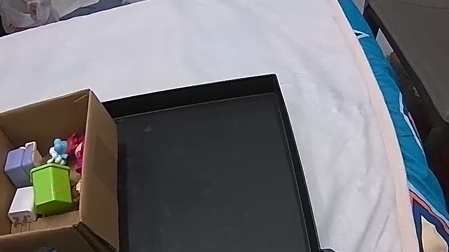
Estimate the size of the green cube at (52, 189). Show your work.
Actual size ≈ 6.2 cm
Endpoints: (48, 163), (56, 214)
Size in pixels = √((56 - 48)² + (214 - 163)²) = 52 px
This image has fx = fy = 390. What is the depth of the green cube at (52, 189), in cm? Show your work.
Distance from the camera = focal length · actual size / size in pixels = 390 · 6.2 / 52 = 46.5 cm
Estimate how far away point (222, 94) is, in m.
0.537
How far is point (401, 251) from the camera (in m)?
0.356
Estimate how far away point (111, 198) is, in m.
0.432
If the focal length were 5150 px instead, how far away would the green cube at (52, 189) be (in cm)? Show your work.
Distance from the camera = focal length · actual size / size in pixels = 5150 · 6.2 / 52 = 614.0 cm
